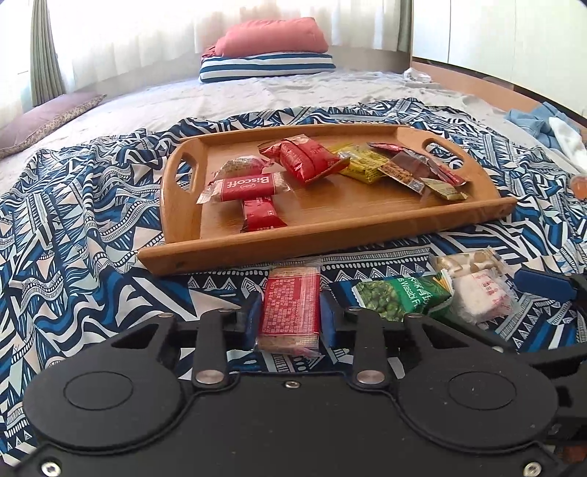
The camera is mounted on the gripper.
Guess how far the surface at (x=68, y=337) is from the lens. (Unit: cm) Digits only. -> 13
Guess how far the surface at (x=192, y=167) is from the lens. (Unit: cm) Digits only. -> 30
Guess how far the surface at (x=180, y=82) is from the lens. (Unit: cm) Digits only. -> 120
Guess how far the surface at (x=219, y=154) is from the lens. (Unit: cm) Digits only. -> 35
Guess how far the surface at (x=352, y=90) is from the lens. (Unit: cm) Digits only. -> 78
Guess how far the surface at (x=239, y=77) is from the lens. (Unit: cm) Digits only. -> 105
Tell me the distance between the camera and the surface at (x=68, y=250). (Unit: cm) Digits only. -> 20
